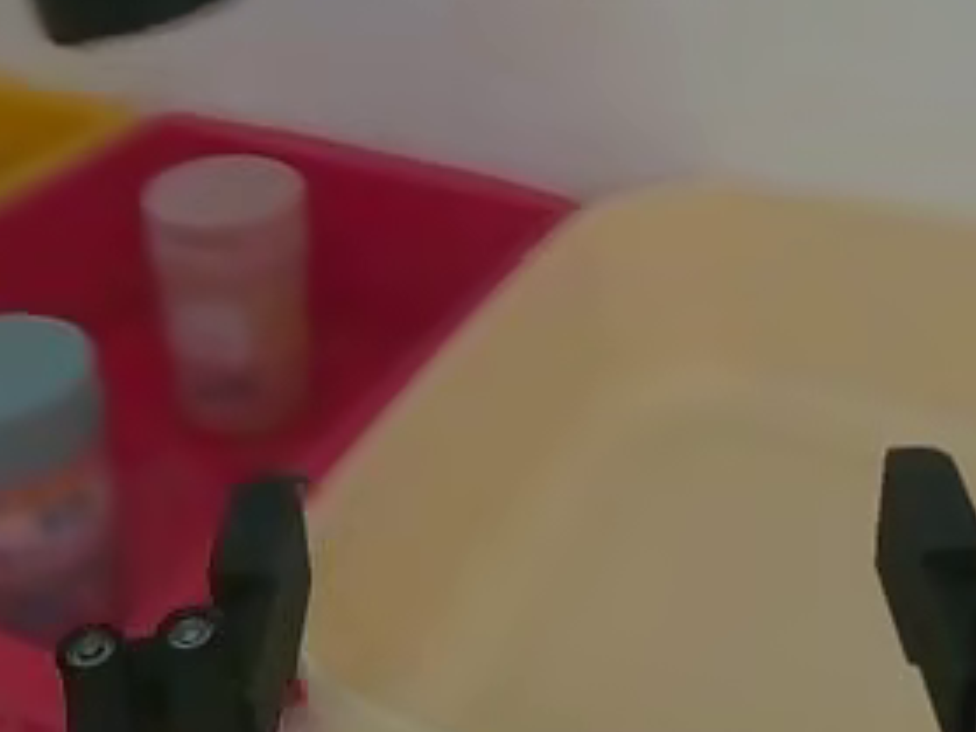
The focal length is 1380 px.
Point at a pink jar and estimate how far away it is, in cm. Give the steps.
Location: (225, 218)
Endpoints: (225, 155), (225, 432)
Size in the image = 432 - 155 = 277 px
True size ≈ 9.0 cm
Depth = focal length × true size / size in the image = 1380 × 9.0 / 277 = 44.8 cm
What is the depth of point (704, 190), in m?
0.458
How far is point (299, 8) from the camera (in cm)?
50.3
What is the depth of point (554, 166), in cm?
49.1
